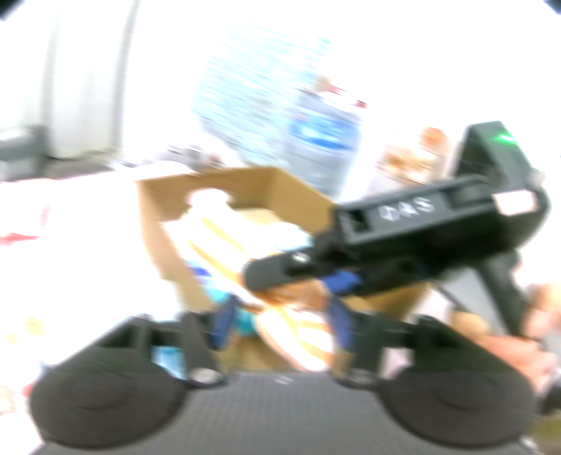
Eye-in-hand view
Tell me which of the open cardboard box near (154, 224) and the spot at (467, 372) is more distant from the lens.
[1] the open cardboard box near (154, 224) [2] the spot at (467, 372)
1
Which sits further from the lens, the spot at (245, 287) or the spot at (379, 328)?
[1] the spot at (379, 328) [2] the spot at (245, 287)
2
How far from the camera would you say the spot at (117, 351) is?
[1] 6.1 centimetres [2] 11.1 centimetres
1
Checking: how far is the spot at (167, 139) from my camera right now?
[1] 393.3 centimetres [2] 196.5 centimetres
2
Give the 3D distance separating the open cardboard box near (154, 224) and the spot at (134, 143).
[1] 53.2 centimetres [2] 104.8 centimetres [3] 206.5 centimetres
3
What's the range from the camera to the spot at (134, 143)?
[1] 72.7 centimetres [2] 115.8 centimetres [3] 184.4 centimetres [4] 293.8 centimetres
3
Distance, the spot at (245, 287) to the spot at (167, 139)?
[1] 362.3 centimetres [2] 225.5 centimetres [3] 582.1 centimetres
2
